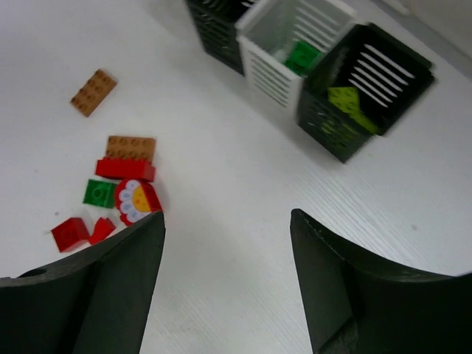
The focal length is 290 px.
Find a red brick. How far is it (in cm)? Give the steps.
Pixel: (125, 169)
Edges: (96, 167), (155, 171)
Apparent span = √((155 - 96)² + (171 - 167)²) = 59 px
True span ≈ 7.0 cm
Depth = focal length · true span / apparent span = 290 · 7.0 / 59 = 34.4 cm
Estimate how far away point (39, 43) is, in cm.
43.0
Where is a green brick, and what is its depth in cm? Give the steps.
Pixel: (98, 193)
Edges: (85, 190), (114, 196)
Apparent span = √((114 - 85)² + (196 - 190)²) = 30 px
True span ≈ 3.7 cm
Depth = focal length · true span / apparent span = 290 · 3.7 / 30 = 35.8 cm
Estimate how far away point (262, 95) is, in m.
0.361
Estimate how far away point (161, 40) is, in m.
0.402
